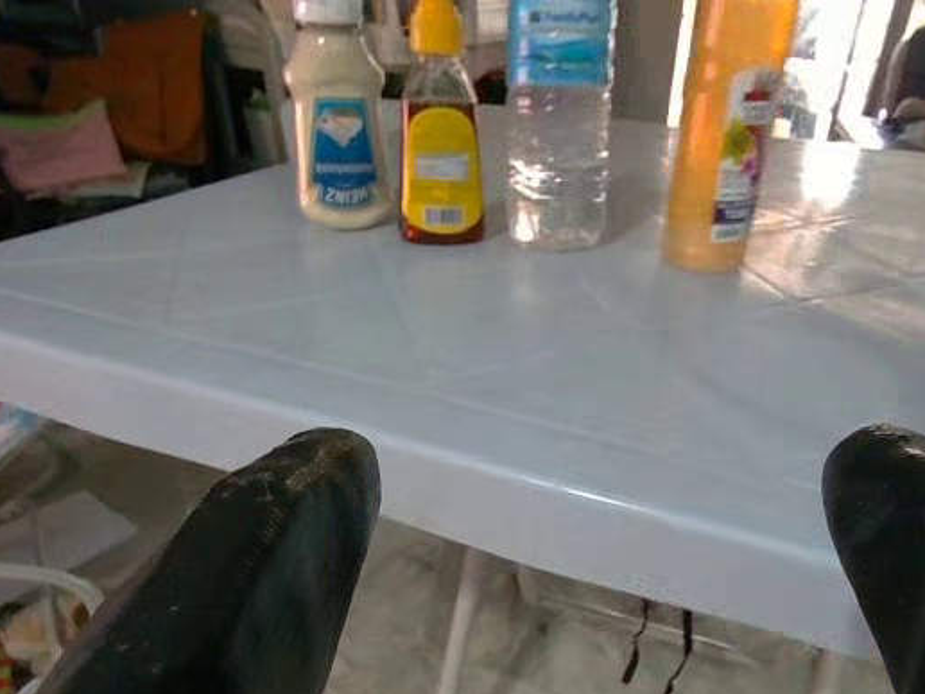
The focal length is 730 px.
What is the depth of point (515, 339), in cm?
34.2
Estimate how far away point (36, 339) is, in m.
0.32
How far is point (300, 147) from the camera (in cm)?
44.1
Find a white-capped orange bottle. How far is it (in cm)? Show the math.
Pixel: (743, 36)
Endpoints: (681, 123), (766, 139)
Size in pixels = sqrt((766 - 681)^2 + (139 - 123)^2) = 86 px
Physical size: about 4.7 cm
Distance from the camera = focal length * physical size / size in pixels = 730 * 4.7 / 86 = 39.9 cm
